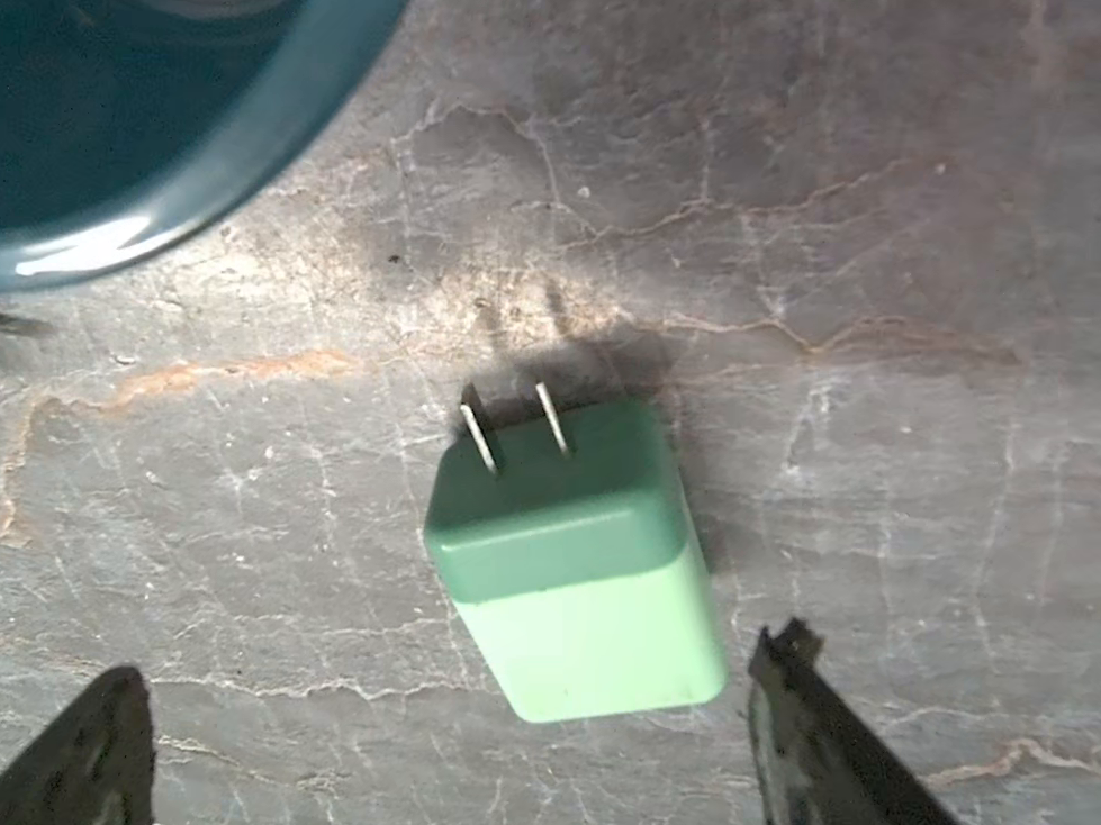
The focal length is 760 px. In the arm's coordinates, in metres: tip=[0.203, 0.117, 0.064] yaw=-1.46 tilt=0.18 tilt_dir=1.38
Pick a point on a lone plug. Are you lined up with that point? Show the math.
Lone plug: at (579, 572)
Going straight down, the gripper lands at: (480, 558)
Offset right in the picture ~ 0.016 m
Offset up in the picture ~ 0.000 m
Picture right, in the arm's axes = (cos(yaw), sin(yaw)) = (cos(-1.46), sin(-1.46)) = (0.111, -0.994)
Picture up, in the arm's axes = (-sin(yaw), cos(yaw)) = (0.994, 0.111)
Move = offset right * picture right + offset up * picture up = 0.016 * (0.111, -0.994) + 0.000 * (0.994, 0.111) = (0.002, -0.016) m
New position = tip + move = (0.203, 0.117) + (0.002, -0.016) = (0.205, 0.101) m
Length of the move = sqrt(0.002**2 + (-0.016)**2) = 0.016 m
Lined up (within 0.02 m)? 0.016 < 0.02, so yes
